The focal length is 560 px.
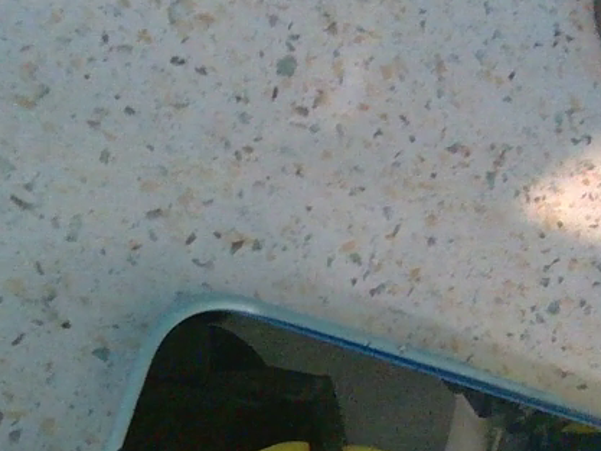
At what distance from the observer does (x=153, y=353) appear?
0.330 feet

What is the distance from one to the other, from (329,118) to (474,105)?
0.038 metres

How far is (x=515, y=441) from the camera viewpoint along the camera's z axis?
12.1 cm

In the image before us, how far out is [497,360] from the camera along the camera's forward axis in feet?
0.419

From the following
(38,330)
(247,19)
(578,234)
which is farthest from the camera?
(578,234)

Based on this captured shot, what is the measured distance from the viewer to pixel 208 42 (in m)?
0.116

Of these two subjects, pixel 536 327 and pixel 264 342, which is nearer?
pixel 264 342

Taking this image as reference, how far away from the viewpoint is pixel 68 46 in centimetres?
10.8

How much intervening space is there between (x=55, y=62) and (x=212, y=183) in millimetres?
36

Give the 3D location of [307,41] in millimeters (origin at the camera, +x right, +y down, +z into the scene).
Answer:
(2, -39, 123)

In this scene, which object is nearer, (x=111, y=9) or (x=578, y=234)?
(x=111, y=9)

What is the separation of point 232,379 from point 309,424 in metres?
0.017

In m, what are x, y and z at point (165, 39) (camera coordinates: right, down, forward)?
(-0.026, -0.036, 0.114)

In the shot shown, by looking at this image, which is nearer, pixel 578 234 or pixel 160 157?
pixel 160 157

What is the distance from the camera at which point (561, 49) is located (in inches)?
5.73

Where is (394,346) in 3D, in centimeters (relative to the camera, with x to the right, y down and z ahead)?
(2.0, 2.6, 12.0)

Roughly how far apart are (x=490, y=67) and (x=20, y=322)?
11.7 centimetres

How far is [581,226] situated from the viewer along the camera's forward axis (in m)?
0.140

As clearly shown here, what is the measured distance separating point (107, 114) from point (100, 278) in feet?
0.101

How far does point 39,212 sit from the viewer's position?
0.335 ft

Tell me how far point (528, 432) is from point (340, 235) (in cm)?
6.3

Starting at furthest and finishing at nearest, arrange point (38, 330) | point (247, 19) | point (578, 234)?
point (578, 234), point (247, 19), point (38, 330)

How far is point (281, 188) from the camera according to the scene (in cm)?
11.7
